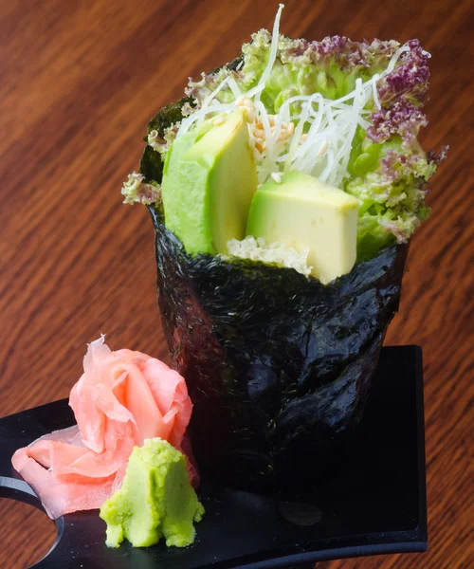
the avocado cube seen at (308, 222) depth value (meters): 0.386
the green avocado seen at (210, 185) camera range (meters): 0.383
the shredded daikon radish range from camera (meters): 0.416
range to the temaki hand roll seen at (285, 241) (meters): 0.390
range to the nori seaweed wrapper seen at (269, 352) (meters): 0.406
depth reading for the curly green lettuce seen at (334, 78) (meters): 0.422
the nori seaweed wrapper seen at (269, 352) to the temaki hand roll seen at (285, 241) straight line (meters): 0.033
